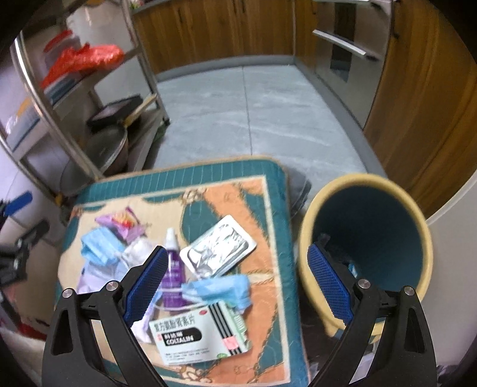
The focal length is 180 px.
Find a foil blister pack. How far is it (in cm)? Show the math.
Pixel: (219, 249)
Endpoints: (190, 271), (244, 229)
Apparent size = √((244 - 190)² + (271 - 229)²) = 68 px
Actual size ≈ 10.2 cm
Distance from the camera = focal length · actual size / apparent size = 180 · 10.2 / 68 = 27.0 cm
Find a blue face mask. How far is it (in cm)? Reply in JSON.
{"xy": [221, 290], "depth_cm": 19.8}
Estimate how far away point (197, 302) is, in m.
0.204
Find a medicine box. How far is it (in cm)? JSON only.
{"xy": [200, 333], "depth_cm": 17.0}
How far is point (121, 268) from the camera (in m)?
0.229
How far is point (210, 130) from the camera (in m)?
0.791
